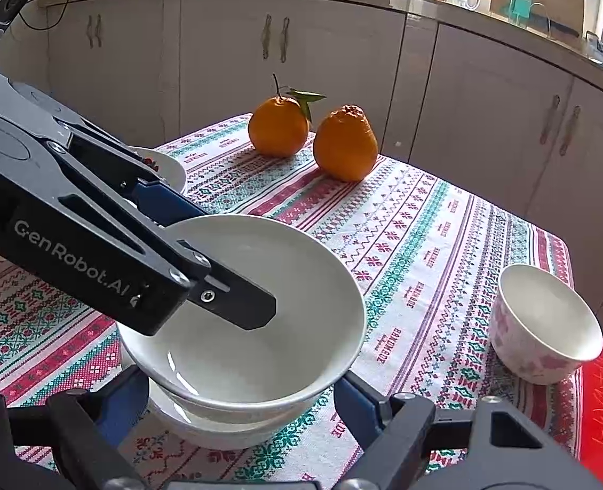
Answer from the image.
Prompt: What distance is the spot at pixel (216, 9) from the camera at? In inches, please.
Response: I'd say 43.2 in.

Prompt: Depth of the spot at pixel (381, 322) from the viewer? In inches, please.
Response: 12.1 in or so.

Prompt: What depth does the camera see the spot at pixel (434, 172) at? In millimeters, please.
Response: It's about 1086 mm away.

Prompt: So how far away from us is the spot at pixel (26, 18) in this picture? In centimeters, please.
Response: About 126.1 cm.

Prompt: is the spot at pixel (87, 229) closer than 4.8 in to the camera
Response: yes

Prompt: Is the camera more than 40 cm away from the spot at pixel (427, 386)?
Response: no

